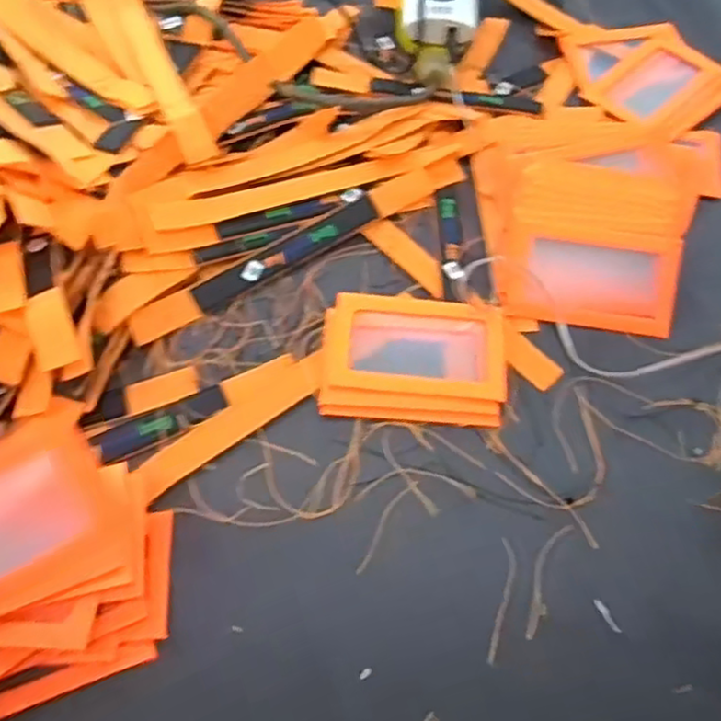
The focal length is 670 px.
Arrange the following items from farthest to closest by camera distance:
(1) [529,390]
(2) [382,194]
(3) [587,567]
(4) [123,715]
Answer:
(2) [382,194] → (1) [529,390] → (3) [587,567] → (4) [123,715]

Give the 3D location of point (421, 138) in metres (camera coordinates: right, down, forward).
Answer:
(0.045, -0.161, 0.479)

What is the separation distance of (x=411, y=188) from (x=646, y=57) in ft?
0.805

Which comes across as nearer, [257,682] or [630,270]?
[257,682]

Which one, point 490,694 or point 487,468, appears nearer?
point 490,694

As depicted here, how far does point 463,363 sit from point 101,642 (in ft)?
0.796

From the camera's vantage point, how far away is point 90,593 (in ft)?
1.077

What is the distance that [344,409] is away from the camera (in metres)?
0.397

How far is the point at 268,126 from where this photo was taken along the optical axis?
0.476m

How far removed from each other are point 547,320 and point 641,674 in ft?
0.672

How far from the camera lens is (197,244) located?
432mm

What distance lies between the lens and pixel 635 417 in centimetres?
40.2

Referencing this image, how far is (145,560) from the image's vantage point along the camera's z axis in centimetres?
34.9

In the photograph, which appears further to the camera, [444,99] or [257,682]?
[444,99]

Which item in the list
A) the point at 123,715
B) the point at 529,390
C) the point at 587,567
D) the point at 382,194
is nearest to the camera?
the point at 123,715

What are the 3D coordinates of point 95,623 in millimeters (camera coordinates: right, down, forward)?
(-128, 127, 334)

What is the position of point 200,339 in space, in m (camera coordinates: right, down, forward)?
(-0.099, -0.013, 0.421)

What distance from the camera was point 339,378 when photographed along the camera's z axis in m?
0.402

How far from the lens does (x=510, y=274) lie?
432 mm

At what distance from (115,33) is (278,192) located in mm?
186

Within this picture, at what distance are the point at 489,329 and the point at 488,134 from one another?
158 millimetres

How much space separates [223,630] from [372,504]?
99mm

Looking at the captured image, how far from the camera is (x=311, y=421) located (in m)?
0.395
